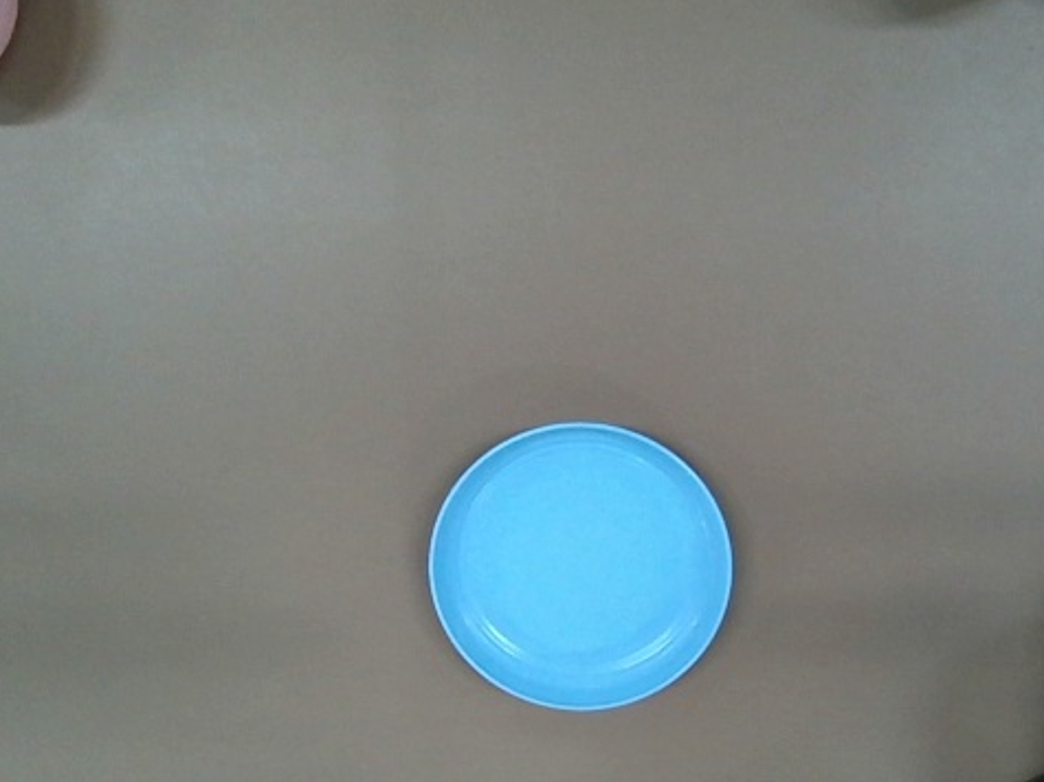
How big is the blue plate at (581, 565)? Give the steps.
Real size ≈ 20.5 cm
Opposite edges: (427, 566), (732, 566)
Size in the image = 732 - 427 = 305 px
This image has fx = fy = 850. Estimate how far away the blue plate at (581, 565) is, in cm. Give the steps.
Distance from the camera = focal length · real size / size in the image = 850 · 20.5 / 305 = 57.1 cm
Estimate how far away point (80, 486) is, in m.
0.58
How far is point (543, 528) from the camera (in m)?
0.57
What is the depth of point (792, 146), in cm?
51.3
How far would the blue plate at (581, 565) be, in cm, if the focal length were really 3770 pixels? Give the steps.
Distance from the camera = focal length · real size / size in the image = 3770 · 20.5 / 305 = 253.4 cm
